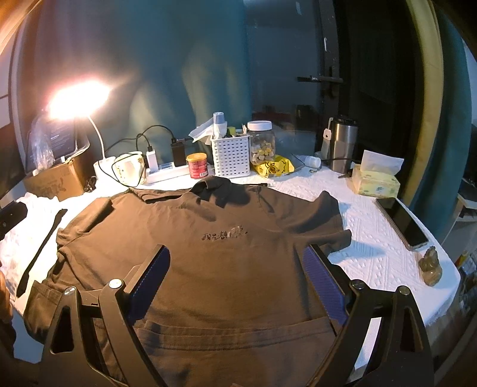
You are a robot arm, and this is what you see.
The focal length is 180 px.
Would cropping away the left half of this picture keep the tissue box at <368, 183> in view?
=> yes
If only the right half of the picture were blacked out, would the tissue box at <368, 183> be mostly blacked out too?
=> yes
